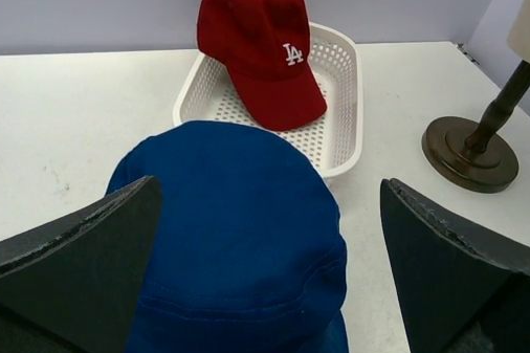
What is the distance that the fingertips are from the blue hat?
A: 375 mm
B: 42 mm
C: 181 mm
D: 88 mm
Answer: D
